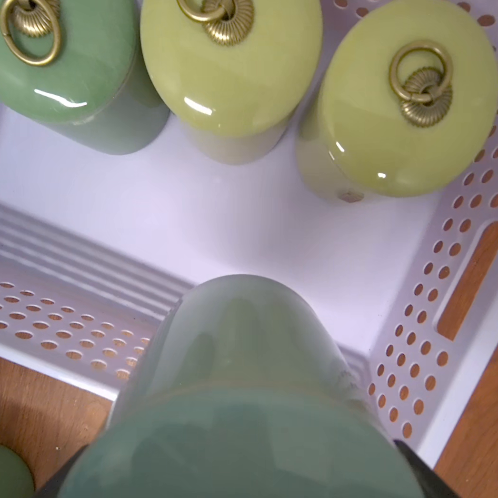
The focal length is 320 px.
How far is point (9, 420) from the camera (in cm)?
26.1
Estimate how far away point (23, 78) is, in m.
0.140
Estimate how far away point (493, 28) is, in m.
0.169
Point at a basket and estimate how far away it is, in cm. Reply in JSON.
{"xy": [34, 244], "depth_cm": 23.8}
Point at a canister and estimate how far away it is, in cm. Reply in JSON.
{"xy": [231, 54], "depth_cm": 13.6}
